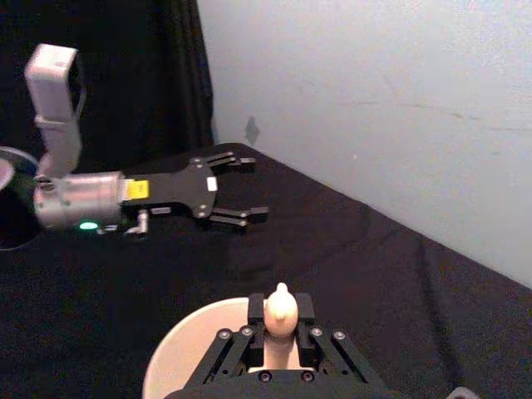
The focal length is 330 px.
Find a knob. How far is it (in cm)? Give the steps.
Location: (279, 309)
Endpoints: (264, 310), (298, 310)
Apparent size = 298 - 264 = 34 px
Real size ≈ 1.4 cm
Depth = focal length · real size / apparent size = 330 · 1.4 / 34 = 13.6 cm
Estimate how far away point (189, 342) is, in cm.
27.2
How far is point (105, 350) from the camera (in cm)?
33.1
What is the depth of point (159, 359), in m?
0.237
